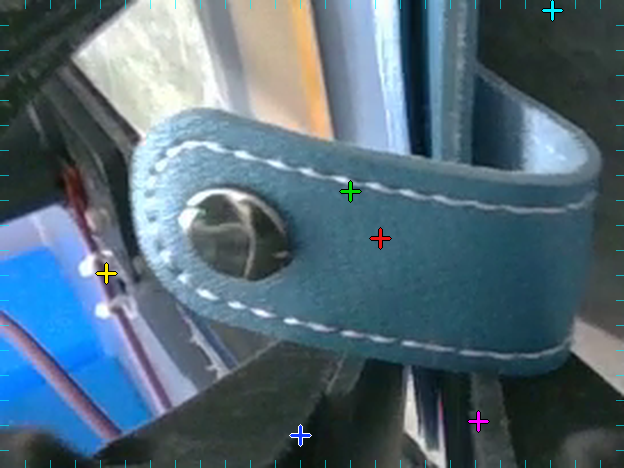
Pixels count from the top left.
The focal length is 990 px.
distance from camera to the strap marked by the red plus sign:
3.5 inches
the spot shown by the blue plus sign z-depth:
3.1 inches
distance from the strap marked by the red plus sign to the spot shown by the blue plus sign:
0.7 inches
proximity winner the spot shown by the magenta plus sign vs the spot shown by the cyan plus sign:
the spot shown by the magenta plus sign
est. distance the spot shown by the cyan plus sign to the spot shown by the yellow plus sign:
18.5 inches
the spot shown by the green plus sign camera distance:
3.4 inches
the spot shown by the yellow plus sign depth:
22.6 inches
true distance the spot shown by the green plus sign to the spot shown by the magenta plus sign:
0.9 inches
